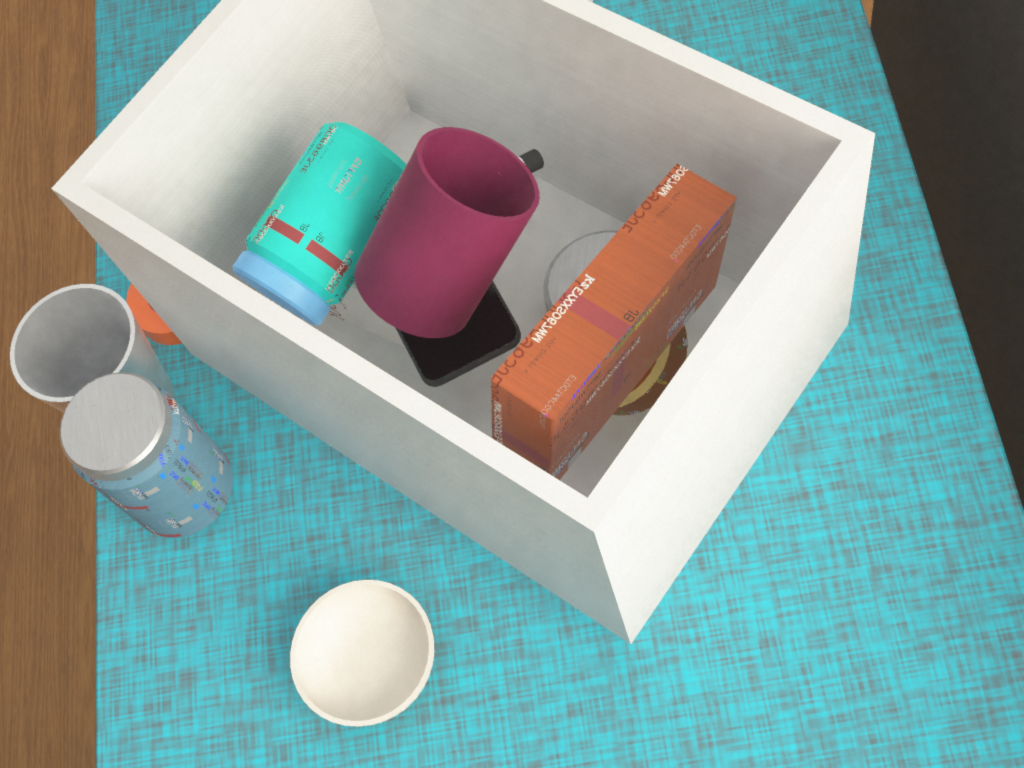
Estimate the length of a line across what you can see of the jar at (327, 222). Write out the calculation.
True size ≈ 6.2 cm
Edge pixels: (279, 190), (364, 246)
Apparent size = √((364 - 279)² + (246 - 190)²) = 102 px
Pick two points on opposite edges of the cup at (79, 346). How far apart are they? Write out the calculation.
True size ≈ 8.9 cm
Edge pixels: (10, 356), (146, 338)
Apparent size = √((146 - 10)² + (356 - 338)²) = 137 px
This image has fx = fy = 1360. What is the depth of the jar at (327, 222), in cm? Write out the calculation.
Distance from the camera = focal length · true size / apparent size = 1360 · 6.2 / 102 = 82.7 cm
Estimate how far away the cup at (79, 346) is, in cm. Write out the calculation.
Distance from the camera = focal length · true size / apparent size = 1360 · 8.9 / 137 = 88.4 cm
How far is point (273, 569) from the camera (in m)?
0.902
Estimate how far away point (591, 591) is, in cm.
77.8
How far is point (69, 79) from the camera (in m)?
2.109
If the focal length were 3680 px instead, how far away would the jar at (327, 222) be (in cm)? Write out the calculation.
Distance from the camera = focal length · true size / apparent size = 3680 · 6.2 / 102 = 223.7 cm
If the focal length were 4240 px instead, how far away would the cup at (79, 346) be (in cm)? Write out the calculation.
Distance from the camera = focal length · true size / apparent size = 4240 · 8.9 / 137 = 275.4 cm
